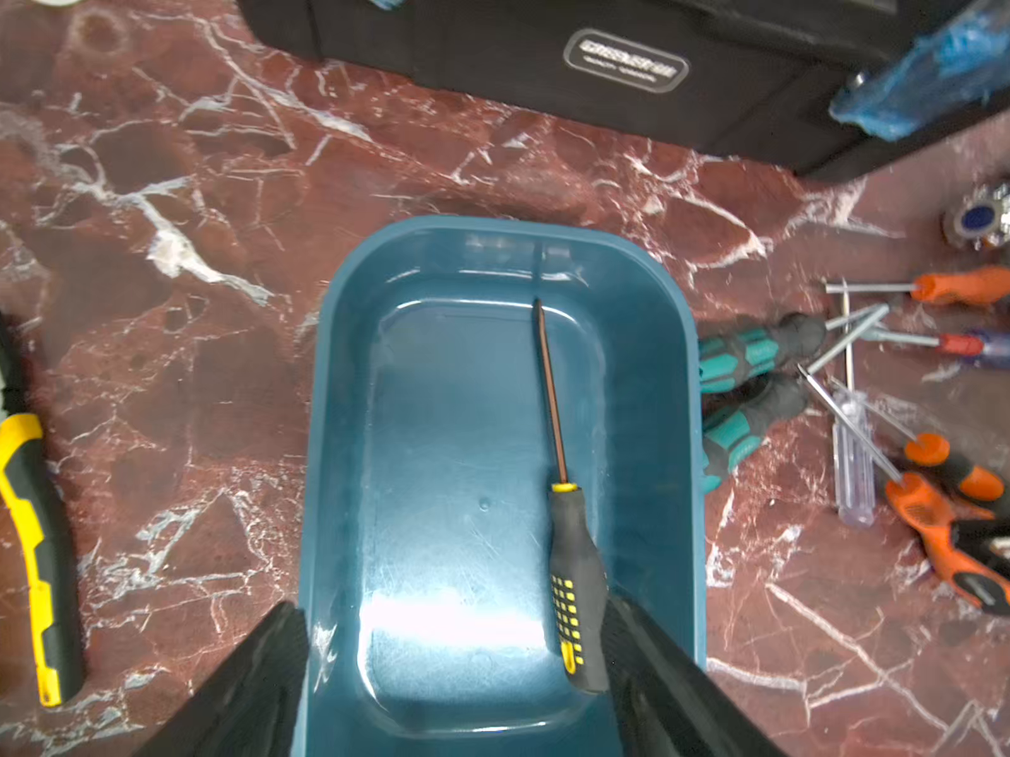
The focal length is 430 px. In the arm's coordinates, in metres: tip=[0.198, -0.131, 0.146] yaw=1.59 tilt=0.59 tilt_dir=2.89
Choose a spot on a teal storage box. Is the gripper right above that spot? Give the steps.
Teal storage box: at (320, 392)
Spot straight below the gripper: (409, 504)
Gap right in the picture ≈ -0.039 m
Gap up in the picture ≈ 0.051 m
Picture right, in the arm's axes = (cos(yaw), sin(yaw)) = (cos(1.59), sin(1.59)) = (-0.019, 1.000)
Picture up, in the arm's axes = (-sin(yaw), cos(yaw)) = (-1.000, -0.019)
Move = gap right × picture right + gap up × picture up = -0.039 × (-0.019, 1.000) + 0.051 × (-1.000, -0.019) = (-0.050, -0.040) m
New position = tip + move = (0.198, -0.131) + (-0.050, -0.040) = (0.148, -0.171) m
Length of the move = √((-0.050)² + (-0.040)²) = 0.064 m
Lined up (within 0.02 m)? 0.064 ≥ 0.02, so no
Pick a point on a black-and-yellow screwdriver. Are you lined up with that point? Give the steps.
Black-and-yellow screwdriver: at (573, 569)
Spot straight below the gripper: (409, 504)
Gap right in the picture ≈ 0.080 m
Gap up in the picture ≈ -0.029 m
Picture right, in the arm's axes = (cos(yaw), sin(yaw)) = (cos(1.59), sin(1.59)) = (-0.019, 1.000)
Picture up, in the arm's axes = (-sin(yaw), cos(yaw)) = (-1.000, -0.019)
Move = gap right × picture right + gap up × picture up = 0.080 × (-0.019, 1.000) + (-0.029) × (-1.000, -0.019) = (0.027, 0.081) m
New position = tip + move = (0.198, -0.131) + (0.027, 0.081) = (0.225, -0.050) m
Length of the move = √(0.027² + 0.081²) = 0.085 m
Lined up (within 0.02 m)? 0.085 ≥ 0.02, so no
